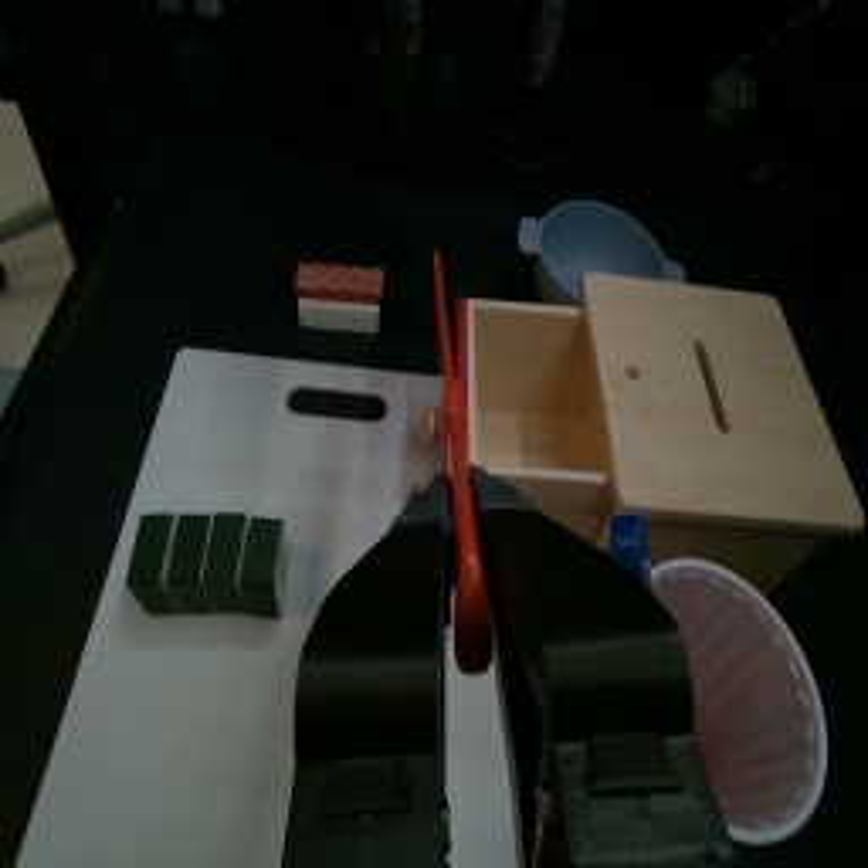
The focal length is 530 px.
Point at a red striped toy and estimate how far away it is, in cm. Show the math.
Location: (347, 293)
Edge pixels: (297, 294), (378, 301)
Size in the image = √((378 − 297)² + (301 − 294)²) = 81 px
Actual size ≈ 6.9 cm
Depth = focal length × actual size ÷ size in the image = 530 × 6.9 ÷ 81 = 45.1 cm
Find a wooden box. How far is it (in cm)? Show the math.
Location: (662, 391)
Edge pixels: (651, 519), (682, 287)
Size in the image = √((682 − 651)² + (519 − 287)²) = 234 px
Actual size ≈ 14.5 cm
Depth = focal length × actual size ÷ size in the image = 530 × 14.5 ÷ 234 = 32.8 cm
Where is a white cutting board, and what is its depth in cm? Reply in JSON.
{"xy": [239, 442], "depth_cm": 40.1}
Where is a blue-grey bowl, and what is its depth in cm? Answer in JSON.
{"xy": [605, 239], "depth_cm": 50.6}
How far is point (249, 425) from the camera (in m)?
0.409
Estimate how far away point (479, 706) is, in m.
0.334
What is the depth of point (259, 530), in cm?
32.8
